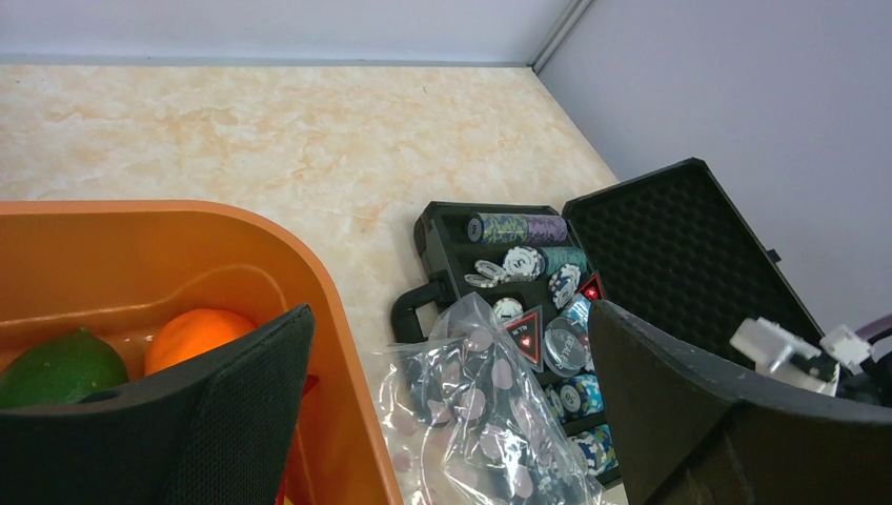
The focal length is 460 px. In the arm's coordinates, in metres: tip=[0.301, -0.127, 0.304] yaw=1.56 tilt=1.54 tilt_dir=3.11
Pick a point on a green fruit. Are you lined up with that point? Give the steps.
Green fruit: pixel (69, 367)
Spot straight below the gripper: (337, 436)
Gap right in the picture: about -0.150 m
Gap up in the picture: about 0.031 m
Picture right, in the arm's axes = (cos(yaw), sin(yaw)) = (cos(1.56), sin(1.56)) = (0.011, 1.000)
Picture up, in the arm's axes = (-sin(yaw), cos(yaw)) = (-1.000, 0.011)
Move = gap right * picture right + gap up * picture up = -0.150 * (0.011, 1.000) + 0.031 * (-1.000, 0.011) = (-0.033, -0.150) m
New position = tip + move = (0.301, -0.127) + (-0.033, -0.150) = (0.268, -0.277) m
Length of the move = sqrt((-0.033)^2 + (-0.150)^2) = 0.154 m
Lined up (within 0.02 m)? 0.154 >= 0.02, so no
